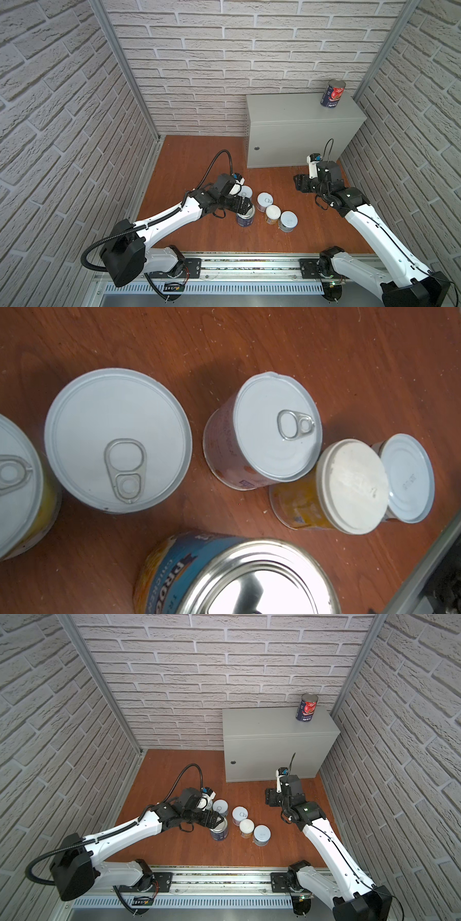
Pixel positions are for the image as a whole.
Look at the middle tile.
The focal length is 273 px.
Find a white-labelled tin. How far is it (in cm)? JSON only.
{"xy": [117, 442], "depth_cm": 14.9}
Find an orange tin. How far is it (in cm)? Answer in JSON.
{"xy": [331, 489], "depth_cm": 18.9}
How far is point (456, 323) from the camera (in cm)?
44.3
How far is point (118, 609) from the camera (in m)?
0.192
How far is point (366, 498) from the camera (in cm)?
20.1
